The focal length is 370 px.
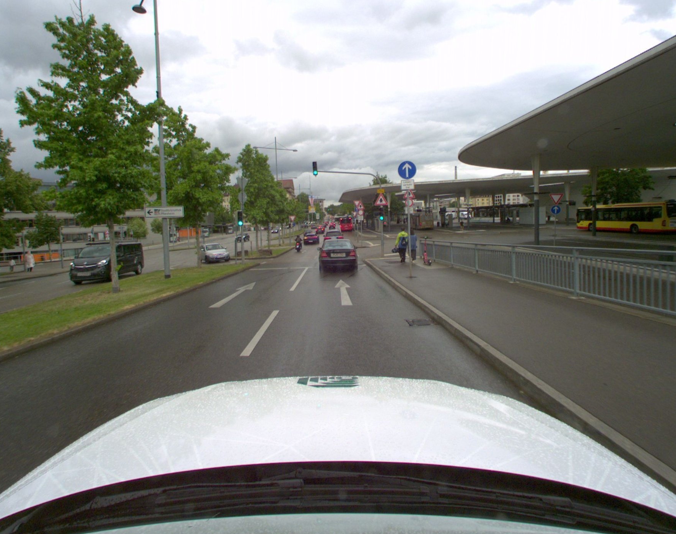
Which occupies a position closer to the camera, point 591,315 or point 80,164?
point 591,315

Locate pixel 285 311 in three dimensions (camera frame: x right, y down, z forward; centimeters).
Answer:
(-110, 89, 772)

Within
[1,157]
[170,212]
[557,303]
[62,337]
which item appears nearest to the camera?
[62,337]

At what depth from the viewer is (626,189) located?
4387 centimetres

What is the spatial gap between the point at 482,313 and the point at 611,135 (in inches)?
809

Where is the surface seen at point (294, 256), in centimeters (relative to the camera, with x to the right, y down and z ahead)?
(-336, -85, 2785)

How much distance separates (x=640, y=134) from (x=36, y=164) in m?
29.3

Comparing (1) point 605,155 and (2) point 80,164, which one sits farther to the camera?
(1) point 605,155

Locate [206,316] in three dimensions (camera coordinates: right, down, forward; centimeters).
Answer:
(-260, 95, 729)

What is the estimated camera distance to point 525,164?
32.3 metres

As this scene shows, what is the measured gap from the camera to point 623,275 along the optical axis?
6.32 metres

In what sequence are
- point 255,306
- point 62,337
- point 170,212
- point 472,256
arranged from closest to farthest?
point 62,337, point 255,306, point 472,256, point 170,212

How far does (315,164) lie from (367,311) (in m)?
16.3

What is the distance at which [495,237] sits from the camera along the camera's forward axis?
1603 inches

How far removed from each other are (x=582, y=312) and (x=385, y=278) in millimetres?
7120

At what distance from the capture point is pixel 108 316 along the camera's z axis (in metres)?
7.08

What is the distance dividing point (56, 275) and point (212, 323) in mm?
26726

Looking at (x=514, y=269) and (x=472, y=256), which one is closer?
(x=514, y=269)

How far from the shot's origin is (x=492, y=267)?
11.4 m

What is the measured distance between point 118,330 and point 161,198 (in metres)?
12.9

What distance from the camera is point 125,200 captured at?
10044 mm

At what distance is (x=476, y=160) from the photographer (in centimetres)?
3114

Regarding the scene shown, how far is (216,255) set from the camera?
86.6 ft
